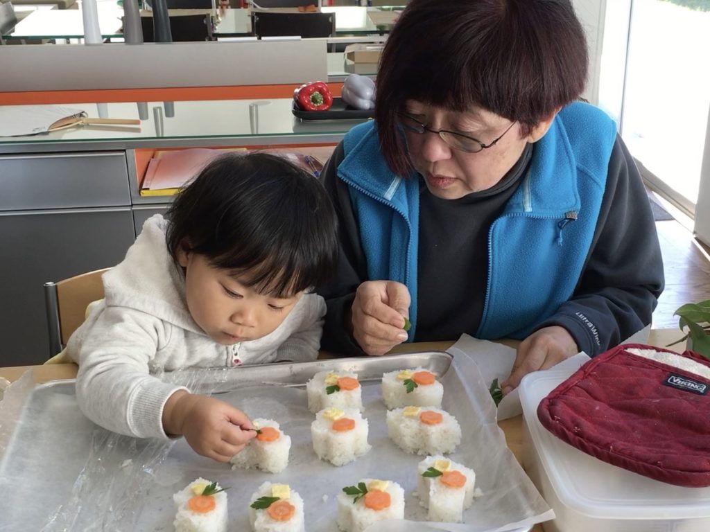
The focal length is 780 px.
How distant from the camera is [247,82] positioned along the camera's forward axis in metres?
3.22

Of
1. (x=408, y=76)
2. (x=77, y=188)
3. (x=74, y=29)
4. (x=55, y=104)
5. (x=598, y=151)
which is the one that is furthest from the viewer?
(x=74, y=29)

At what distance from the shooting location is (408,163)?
134 centimetres

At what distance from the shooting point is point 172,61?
3113mm

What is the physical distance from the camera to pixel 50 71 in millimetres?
3088

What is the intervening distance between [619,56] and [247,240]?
538 cm

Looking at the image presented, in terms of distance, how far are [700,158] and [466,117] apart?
3.91 m

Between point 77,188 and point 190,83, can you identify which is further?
point 190,83

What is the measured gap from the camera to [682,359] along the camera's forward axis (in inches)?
42.1

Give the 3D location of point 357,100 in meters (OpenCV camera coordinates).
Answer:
(0.01, -0.56, 2.61)

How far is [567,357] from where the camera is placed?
121 cm

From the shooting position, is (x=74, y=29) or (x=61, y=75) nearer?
(x=61, y=75)

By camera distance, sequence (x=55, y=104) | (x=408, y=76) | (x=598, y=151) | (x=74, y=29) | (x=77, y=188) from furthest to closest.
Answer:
1. (x=74, y=29)
2. (x=55, y=104)
3. (x=77, y=188)
4. (x=598, y=151)
5. (x=408, y=76)

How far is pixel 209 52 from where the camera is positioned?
123 inches

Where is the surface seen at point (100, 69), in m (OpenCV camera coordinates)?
(-1.02, -0.78, 3.11)

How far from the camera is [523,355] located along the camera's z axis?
1.21 metres

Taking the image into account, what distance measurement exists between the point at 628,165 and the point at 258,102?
169 centimetres

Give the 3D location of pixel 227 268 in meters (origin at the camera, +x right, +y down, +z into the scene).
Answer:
(-0.19, 0.00, 1.14)

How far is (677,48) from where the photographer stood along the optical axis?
4.98 metres

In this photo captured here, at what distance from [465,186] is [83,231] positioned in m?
1.69

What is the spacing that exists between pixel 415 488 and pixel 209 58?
98.1 inches

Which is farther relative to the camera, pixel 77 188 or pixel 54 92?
pixel 54 92

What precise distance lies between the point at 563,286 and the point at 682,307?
245mm
